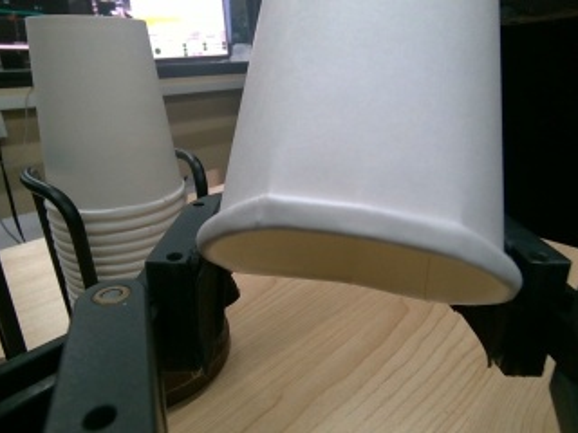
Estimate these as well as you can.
In this image, is the spot at pixel (65, 213) over 77 mm away from the camera? (yes/no) yes
Which is further off, the spot at pixel (382, 76) or the spot at pixel (141, 94)? The spot at pixel (141, 94) is the more distant one.
How distant is the spot at pixel (141, 94) from the spot at pixel (382, 76)? Use mm. That's roughly 159 mm.
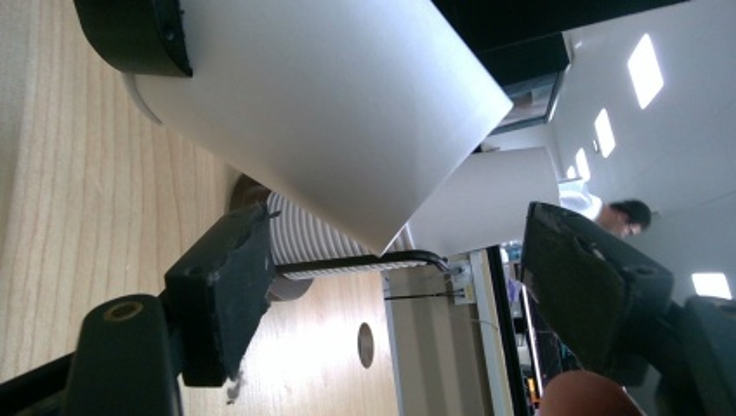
In this image, is the spot at pixel (648, 19) over 6000 mm away from the camera? (yes/no) no
Which is further off, the spot at pixel (580, 111) or the spot at pixel (226, 269)? The spot at pixel (580, 111) is the more distant one.
How distant is the spot at pixel (729, 162) from the spot at pixel (714, 33)? Use mm. That's roughly 925 mm.
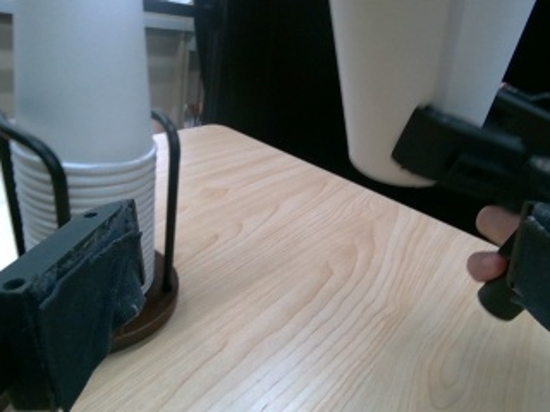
In this image, is the spot at pixel (327, 270) over 220 mm away from the camera? (yes/no) yes
Which is further off, the spot at pixel (205, 143) or the spot at pixel (463, 181)? The spot at pixel (205, 143) is the more distant one.
How distant is the spot at pixel (19, 309) from the spot at pixel (277, 369)? Use mm. That's roughly 206 mm.
